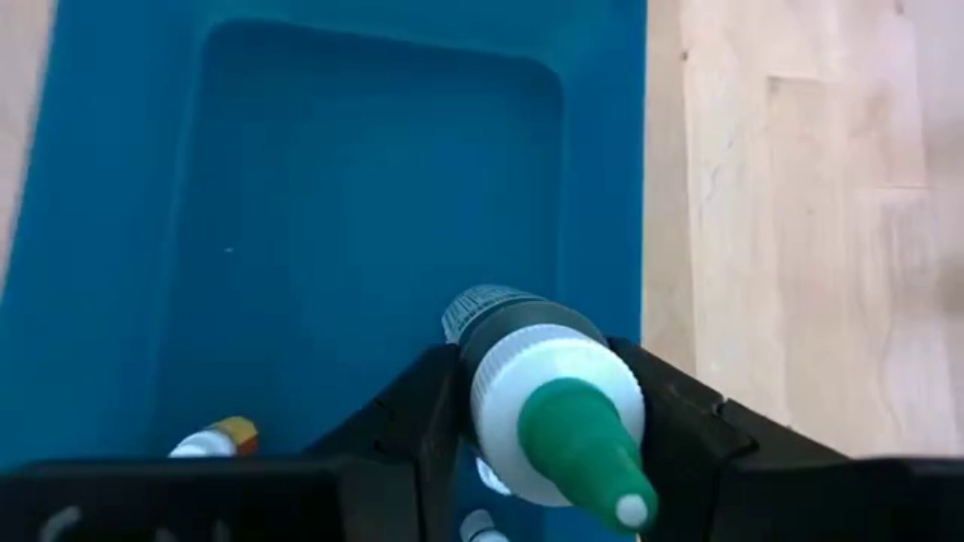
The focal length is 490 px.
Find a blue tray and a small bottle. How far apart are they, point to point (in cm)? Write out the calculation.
Blue tray: pixel (317, 160), depth ≈ 21.3 cm
Small bottle: pixel (558, 393), depth ≈ 7.0 cm
Difference in the image plane ≈ 10.7 cm
Depth difference = 21.3 - 7.0 = 14.3 cm
Total distance = √(difference in the image plane² + depth difference²) = √(10.7² + 14.3²) = 17.9 cm
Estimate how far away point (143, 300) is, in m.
0.190
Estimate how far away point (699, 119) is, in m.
0.244
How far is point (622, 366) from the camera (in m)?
0.077
